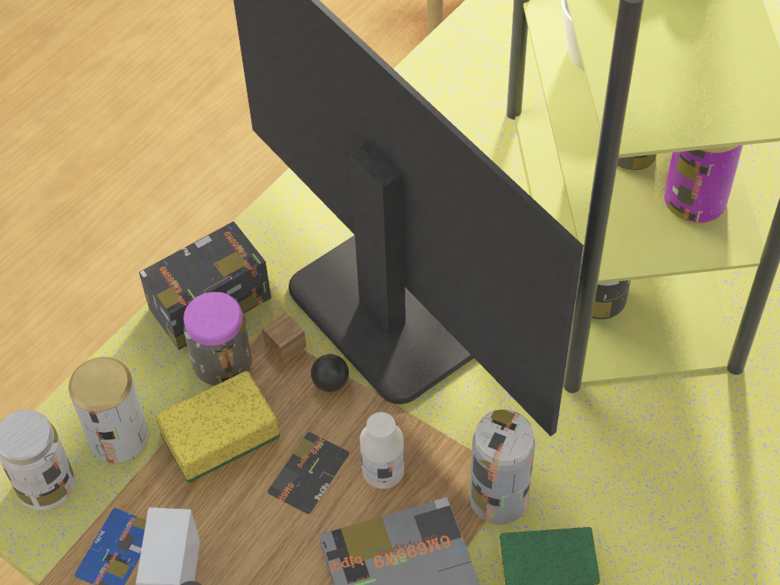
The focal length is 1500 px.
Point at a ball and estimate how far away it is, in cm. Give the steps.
Pixel: (330, 372)
Edges: (311, 373), (348, 373)
Size in the image = 348 - 311 = 37 px
Physical size ≈ 4.1 cm
Distance from the camera = focal length * physical size / size in the image = 1500 * 4.1 / 37 = 166.2 cm
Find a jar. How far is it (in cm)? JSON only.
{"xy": [35, 460], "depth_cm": 152.8}
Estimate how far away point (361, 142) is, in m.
1.55
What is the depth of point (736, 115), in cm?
137.8
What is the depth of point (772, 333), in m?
1.72
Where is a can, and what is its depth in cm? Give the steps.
Pixel: (109, 409)
Edges: (79, 420), (138, 400)
Size in the image = sqrt((138 - 79)^2 + (420 - 400)^2) = 62 px
Physical size ≈ 6.4 cm
Distance from the camera = focal length * physical size / size in the image = 1500 * 6.4 / 62 = 154.8 cm
